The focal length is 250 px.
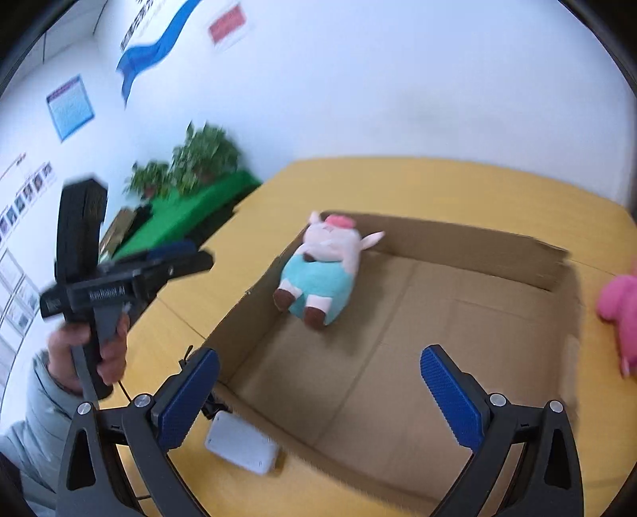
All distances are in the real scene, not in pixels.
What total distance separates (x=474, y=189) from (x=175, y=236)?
1.140 metres

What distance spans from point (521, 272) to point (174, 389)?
0.428 metres

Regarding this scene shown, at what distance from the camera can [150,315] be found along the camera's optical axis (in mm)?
528

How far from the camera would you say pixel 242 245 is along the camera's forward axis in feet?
1.978

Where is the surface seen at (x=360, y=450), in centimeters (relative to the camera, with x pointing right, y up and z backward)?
(4.8, -19.5, -22.4)

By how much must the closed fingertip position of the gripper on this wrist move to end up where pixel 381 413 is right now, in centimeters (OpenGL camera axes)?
(7.2, -12.2, -11.8)

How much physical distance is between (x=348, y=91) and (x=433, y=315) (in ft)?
2.528

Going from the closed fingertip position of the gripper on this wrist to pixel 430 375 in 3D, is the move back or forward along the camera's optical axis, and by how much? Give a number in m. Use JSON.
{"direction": "back", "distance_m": 0.032}

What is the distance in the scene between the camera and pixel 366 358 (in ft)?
0.997

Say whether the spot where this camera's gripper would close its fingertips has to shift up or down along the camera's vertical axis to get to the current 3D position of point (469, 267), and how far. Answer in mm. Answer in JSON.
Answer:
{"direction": "up", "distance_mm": 53}

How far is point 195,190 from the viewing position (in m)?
1.204

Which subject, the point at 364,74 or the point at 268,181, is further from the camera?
the point at 268,181

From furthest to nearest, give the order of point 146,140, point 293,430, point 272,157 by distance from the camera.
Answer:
point 146,140 → point 272,157 → point 293,430

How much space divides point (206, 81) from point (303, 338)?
4.188ft

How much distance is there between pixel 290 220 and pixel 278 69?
0.656 m

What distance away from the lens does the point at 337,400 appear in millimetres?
275

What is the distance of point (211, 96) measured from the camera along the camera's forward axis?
2.918 feet

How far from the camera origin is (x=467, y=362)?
0.826 ft

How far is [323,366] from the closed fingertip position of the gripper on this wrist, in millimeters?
203

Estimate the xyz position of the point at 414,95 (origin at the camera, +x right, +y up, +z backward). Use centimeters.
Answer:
(29.7, 56.7, -56.5)

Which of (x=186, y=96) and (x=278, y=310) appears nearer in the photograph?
(x=278, y=310)

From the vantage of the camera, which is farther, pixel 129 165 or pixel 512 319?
pixel 129 165

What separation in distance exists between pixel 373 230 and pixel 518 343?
29.5 centimetres

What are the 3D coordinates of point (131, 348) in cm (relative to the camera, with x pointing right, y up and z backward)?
(-46.4, -17.7, -46.2)

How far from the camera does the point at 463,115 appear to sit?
0.529 meters

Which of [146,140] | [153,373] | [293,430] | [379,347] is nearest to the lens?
[293,430]

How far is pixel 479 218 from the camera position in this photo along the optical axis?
0.424 m
